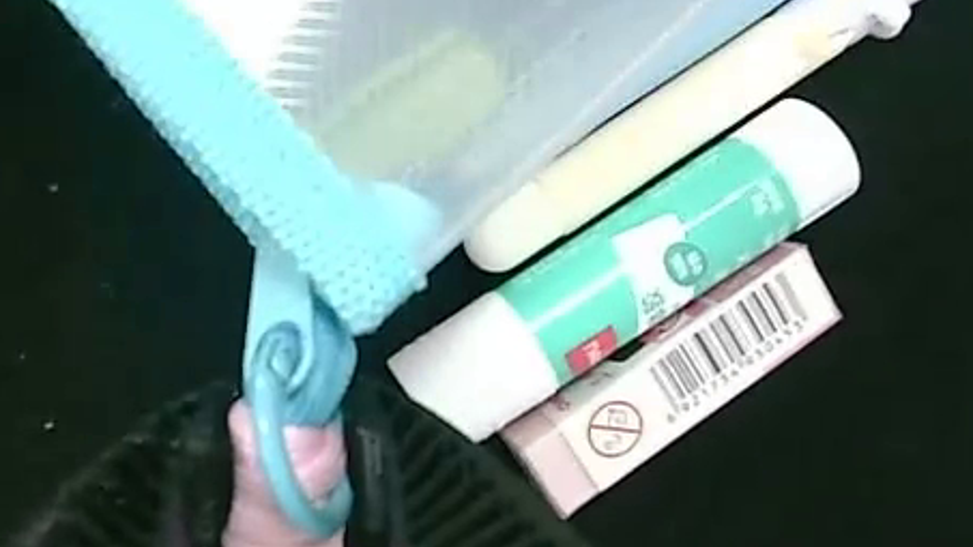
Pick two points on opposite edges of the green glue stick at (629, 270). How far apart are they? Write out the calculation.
Actual size ~ 2.0 cm
Edge pixels: (597, 221), (661, 318)
Size in pixels = sqrt((661 - 597)**2 + (318 - 221)**2) = 116 px
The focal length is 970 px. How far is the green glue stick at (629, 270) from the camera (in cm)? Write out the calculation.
Depth = focal length * actual size / size in pixels = 970 * 2.0 / 116 = 16.7 cm
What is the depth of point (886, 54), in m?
0.17
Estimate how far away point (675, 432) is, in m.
0.17
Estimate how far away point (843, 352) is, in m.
0.19
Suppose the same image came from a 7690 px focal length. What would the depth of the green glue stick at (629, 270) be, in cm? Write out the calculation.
Depth = focal length * actual size / size in pixels = 7690 * 2.0 / 116 = 132.6 cm
